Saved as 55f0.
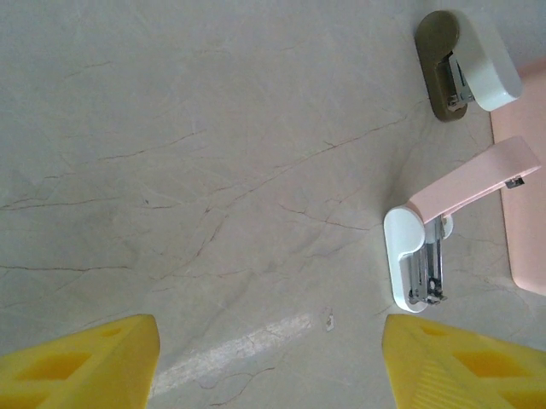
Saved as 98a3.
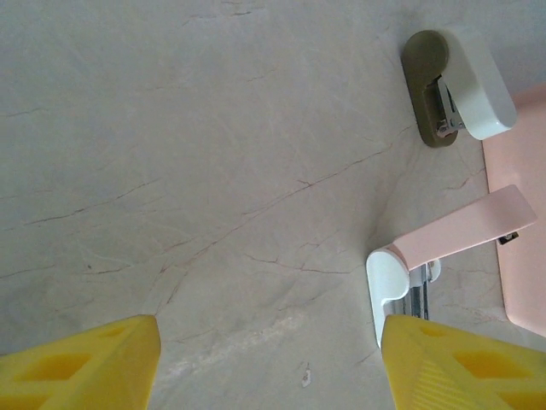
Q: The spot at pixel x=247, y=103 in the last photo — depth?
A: I'd say 14.3 centimeters.
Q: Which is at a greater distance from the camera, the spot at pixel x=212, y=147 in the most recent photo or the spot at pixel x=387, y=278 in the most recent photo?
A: The spot at pixel x=387, y=278 in the most recent photo is further away.
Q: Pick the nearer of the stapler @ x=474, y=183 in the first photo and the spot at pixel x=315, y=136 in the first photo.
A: I'd say the stapler @ x=474, y=183 in the first photo.
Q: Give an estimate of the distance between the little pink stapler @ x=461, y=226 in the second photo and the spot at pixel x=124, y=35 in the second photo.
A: About 14.4 centimeters apart.
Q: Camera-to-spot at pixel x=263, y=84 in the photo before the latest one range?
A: Looks like 15.6 centimeters.
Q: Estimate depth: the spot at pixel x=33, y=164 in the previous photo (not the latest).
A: The depth is 11.4 centimeters.
